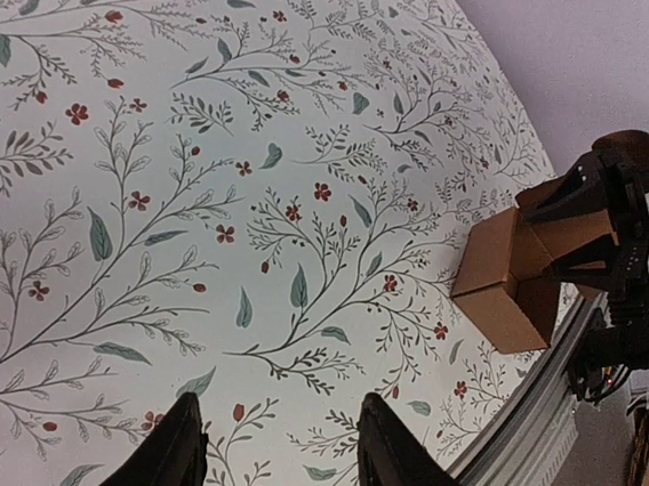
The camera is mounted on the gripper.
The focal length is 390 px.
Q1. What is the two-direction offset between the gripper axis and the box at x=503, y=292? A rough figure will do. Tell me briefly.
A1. Shift 8 inches to the right and 4 inches down.

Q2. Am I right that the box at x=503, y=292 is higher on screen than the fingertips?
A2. Yes.

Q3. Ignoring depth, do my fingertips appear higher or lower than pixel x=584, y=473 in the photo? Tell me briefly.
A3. The fingertips are higher in the photo.

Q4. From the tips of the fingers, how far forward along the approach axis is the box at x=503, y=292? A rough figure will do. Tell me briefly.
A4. 7 inches along the approach axis.

